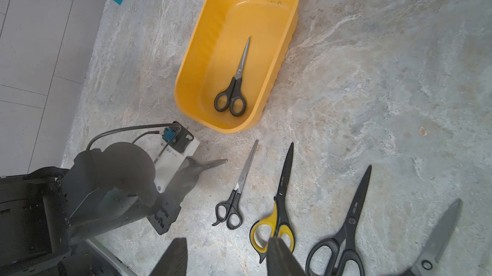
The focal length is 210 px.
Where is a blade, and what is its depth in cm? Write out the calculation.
Location: (251, 155)
Endpoints: (237, 191), (254, 142)
Size in pixels = √((254 − 237)² + (191 − 142)²) = 52 px
True size ≈ 8.8 cm
Depth = focal length × true size / size in pixels = 210 × 8.8 / 52 = 35.5 cm
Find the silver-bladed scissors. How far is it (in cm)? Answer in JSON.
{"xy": [230, 205], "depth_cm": 37.9}
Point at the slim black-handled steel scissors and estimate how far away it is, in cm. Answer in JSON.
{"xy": [345, 236], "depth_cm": 29.6}
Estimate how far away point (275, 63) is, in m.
0.311
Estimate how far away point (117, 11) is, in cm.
62.0
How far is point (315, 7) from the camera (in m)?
0.358
